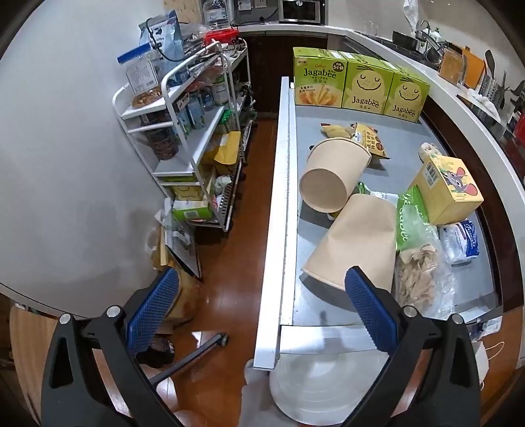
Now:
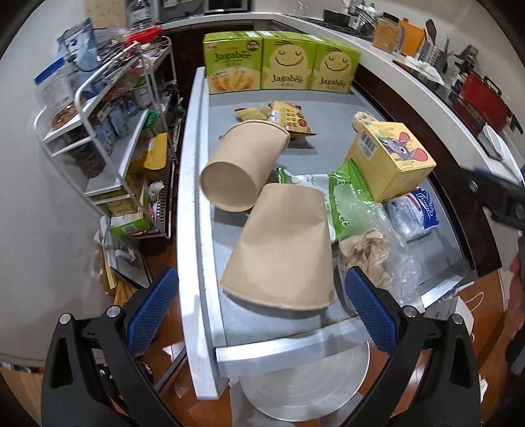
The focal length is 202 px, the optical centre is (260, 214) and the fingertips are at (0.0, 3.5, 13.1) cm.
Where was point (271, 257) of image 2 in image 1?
[351, 253]
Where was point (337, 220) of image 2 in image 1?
[399, 235]
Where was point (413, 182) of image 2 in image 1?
[463, 213]
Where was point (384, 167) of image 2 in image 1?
[441, 196]
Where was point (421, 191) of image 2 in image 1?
[469, 222]
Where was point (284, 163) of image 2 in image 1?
[363, 179]
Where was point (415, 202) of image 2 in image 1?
[462, 231]
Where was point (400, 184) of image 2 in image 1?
[452, 213]
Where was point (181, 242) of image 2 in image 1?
[274, 230]
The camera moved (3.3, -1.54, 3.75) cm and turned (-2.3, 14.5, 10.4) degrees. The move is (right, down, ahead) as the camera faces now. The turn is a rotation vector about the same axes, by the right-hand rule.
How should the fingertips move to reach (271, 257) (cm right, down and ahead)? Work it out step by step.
In image 1: (351, 253)
Lens distortion: too large to triangulate
Estimated depth ~ 13.9 cm
Right of the camera = (x - centre x) * depth / focal length = (271 - 260) * 13.9 / 202 = 0.8 cm
Down from the camera = (y - centre y) * depth / focal length = (257 - 214) * 13.9 / 202 = 3.0 cm
From the fingertips = (right, down, depth) - fingertips = (0.8, 3.0, 13.9) - (0.0, 3.5, 13.1) = (0.8, -0.5, 0.8) cm
Between the fingers? maybe
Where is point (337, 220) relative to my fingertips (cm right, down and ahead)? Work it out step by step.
In image 1: (399, 235)
Lens distortion: too large to triangulate
Estimated depth ~ 17.6 cm
Right of the camera ~ 7.0 cm
Down from the camera ~ 0.6 cm
From the fingertips = (right, down, depth) - fingertips = (7.0, 0.6, 17.6) - (0.0, 3.5, 13.1) = (7.0, -2.9, 4.5) cm
Between the fingers? no
